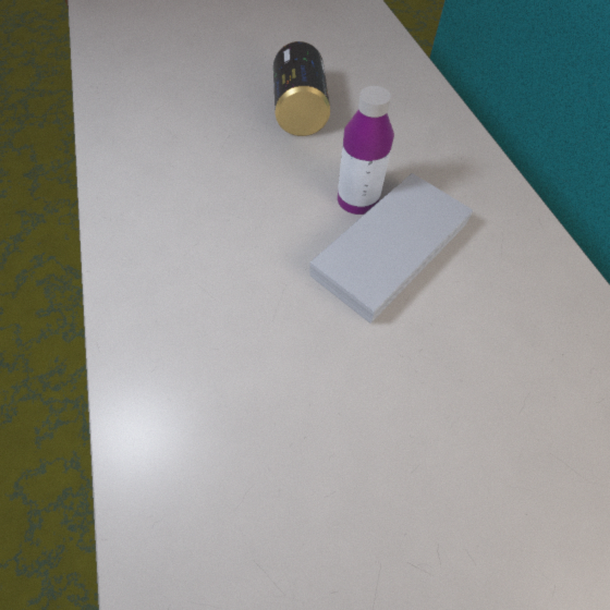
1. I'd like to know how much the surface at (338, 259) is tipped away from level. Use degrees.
0°
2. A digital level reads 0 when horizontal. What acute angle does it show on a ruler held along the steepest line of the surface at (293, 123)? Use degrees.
90°
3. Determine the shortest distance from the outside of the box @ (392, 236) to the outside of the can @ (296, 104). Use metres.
0.143 m
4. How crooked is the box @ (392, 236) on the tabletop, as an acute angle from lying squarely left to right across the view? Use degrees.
47°
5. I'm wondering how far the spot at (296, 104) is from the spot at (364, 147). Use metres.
0.163 m
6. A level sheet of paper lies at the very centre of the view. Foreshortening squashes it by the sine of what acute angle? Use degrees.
61°
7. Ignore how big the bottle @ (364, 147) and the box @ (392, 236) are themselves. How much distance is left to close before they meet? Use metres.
0.009 m
